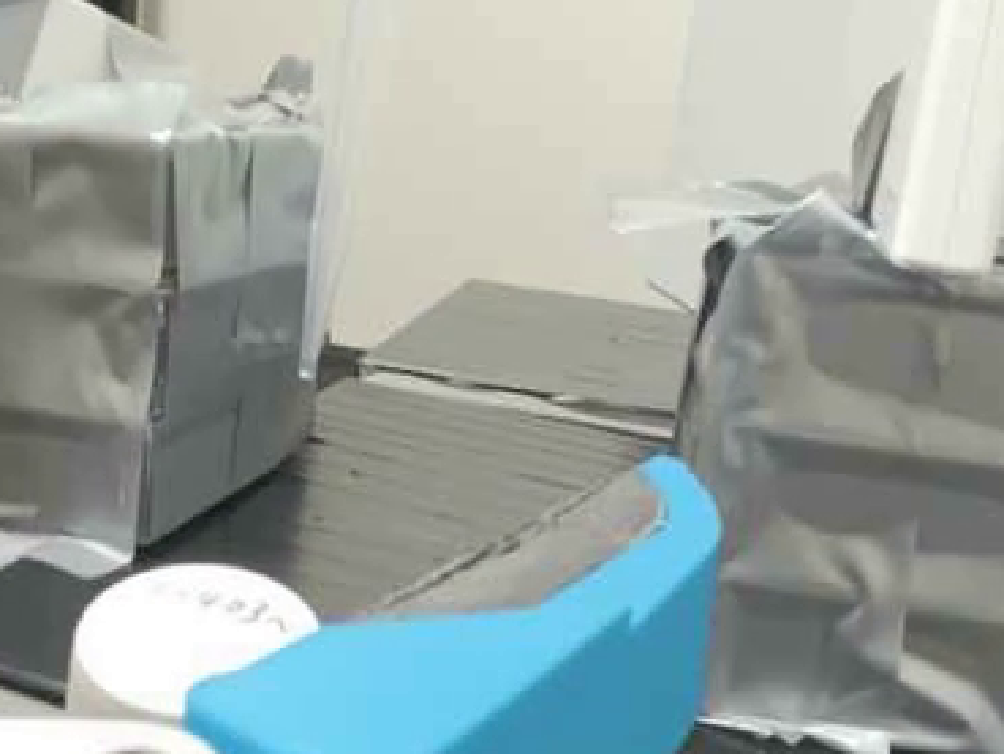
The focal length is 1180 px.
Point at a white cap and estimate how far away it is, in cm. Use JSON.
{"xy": [175, 627], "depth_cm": 18.8}
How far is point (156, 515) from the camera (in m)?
0.327
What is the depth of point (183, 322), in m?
0.319
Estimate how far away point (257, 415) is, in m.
0.369
